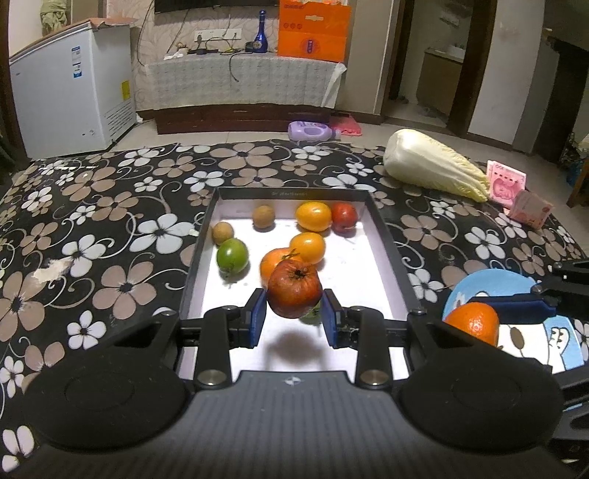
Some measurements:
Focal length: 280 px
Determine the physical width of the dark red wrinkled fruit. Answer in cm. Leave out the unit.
3.1
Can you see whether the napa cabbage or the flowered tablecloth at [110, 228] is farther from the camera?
napa cabbage
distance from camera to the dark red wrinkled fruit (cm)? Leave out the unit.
14.8
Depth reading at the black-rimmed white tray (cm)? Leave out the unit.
25.3
